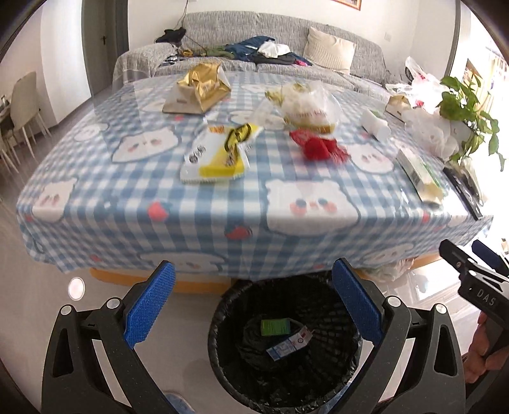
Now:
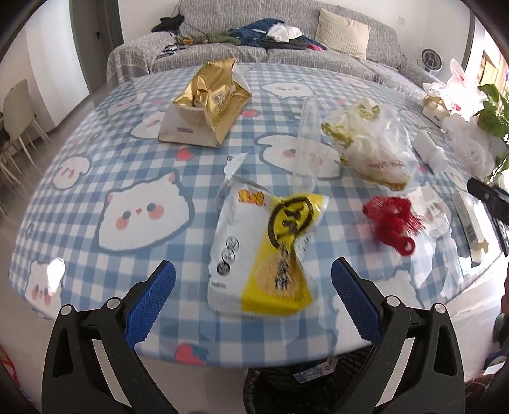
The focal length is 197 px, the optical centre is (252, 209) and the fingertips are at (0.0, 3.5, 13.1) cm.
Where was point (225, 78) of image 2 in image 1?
[212, 75]
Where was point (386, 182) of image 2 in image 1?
[314, 127]
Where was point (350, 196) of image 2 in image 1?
[288, 139]
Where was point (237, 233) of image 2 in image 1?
[205, 144]
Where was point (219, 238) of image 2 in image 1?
[194, 147]
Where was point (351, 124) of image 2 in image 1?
[285, 92]
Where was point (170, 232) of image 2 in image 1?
[164, 150]
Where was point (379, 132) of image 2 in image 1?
[307, 96]
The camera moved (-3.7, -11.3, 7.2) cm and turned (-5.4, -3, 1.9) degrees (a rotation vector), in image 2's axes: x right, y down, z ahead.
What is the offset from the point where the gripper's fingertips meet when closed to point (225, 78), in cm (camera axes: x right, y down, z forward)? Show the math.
Match in image 1: (212, 75)
Lens distortion: too large to triangulate
Depth ≈ 22.0 cm
Right of the camera ≈ -3.7 cm
Down from the camera ≈ -17.5 cm
Offset = (right, down, depth) − fingertips = (-3.7, -17.5, 22.0) − (0.0, 3.5, 13.1) = (-3.7, -21.0, 8.9) cm
Between the fingers? no
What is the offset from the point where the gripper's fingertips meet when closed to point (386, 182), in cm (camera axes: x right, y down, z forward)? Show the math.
Match in image 1: (314, 127)
Lens distortion: too large to triangulate
Depth ≈ 15.7 cm
Right of the camera ≈ 13.0 cm
Down from the camera ≈ -2.6 cm
Offset = (right, down, depth) − fingertips = (13.0, -2.6, 15.7) − (0.0, 3.5, 13.1) = (13.0, -6.1, 2.6) cm
Between the fingers? no
